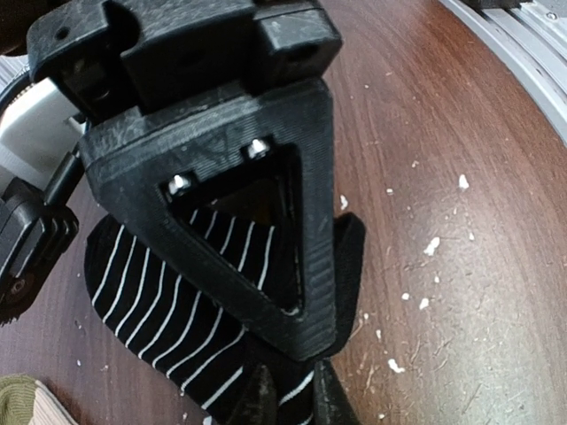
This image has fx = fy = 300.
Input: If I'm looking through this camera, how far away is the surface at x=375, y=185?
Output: 0.123 meters
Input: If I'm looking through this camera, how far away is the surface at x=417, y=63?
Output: 0.151 meters
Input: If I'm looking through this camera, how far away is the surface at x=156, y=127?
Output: 0.061 meters
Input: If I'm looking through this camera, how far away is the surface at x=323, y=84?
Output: 0.071 meters
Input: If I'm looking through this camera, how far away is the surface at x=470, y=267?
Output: 0.096 meters
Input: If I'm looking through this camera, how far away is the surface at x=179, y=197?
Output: 0.068 meters
